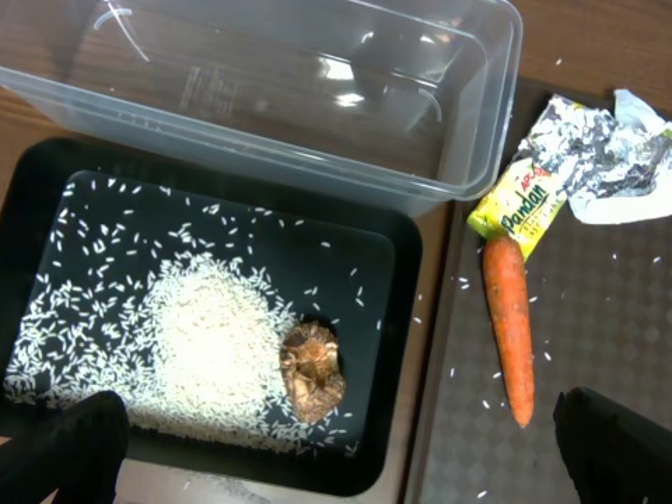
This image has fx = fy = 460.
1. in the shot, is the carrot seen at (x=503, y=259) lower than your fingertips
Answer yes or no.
no
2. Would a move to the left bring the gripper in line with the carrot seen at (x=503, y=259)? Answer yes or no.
no
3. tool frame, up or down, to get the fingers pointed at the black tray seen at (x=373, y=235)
down
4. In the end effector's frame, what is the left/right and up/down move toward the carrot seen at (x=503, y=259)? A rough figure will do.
right by 11cm, down by 7cm
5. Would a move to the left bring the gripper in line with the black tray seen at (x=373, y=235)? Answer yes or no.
no
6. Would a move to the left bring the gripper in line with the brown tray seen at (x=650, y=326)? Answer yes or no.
no
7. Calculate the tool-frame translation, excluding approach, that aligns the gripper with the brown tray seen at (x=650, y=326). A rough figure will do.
right by 24cm, down by 14cm
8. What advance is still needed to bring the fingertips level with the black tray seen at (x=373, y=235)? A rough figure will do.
24cm
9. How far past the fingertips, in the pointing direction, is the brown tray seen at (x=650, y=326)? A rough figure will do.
22cm
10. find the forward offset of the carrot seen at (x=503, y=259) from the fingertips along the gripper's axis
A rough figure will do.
22cm
